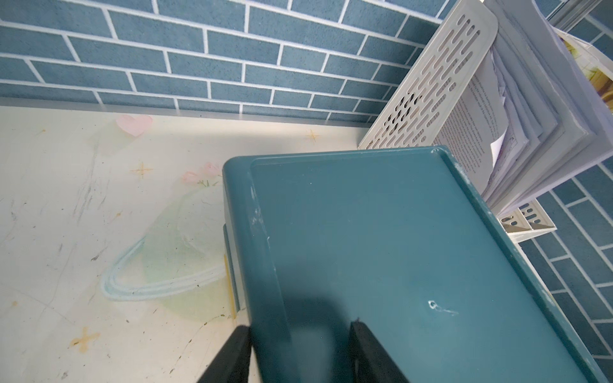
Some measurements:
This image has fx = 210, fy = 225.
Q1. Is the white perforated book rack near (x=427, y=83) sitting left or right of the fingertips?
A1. right

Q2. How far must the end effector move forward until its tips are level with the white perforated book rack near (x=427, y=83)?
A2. 31.1cm

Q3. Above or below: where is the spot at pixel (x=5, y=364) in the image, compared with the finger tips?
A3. below

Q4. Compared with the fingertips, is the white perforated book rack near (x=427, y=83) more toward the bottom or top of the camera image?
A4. top

